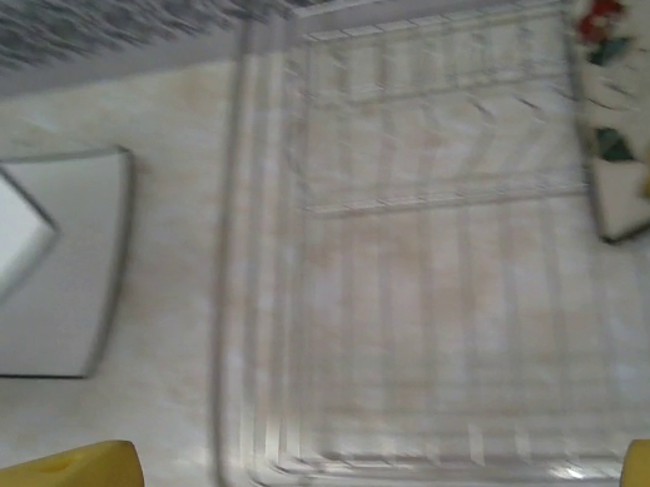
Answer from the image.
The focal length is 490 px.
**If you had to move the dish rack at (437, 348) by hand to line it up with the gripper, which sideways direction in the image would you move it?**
left

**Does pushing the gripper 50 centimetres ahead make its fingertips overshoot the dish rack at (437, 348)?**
Yes.

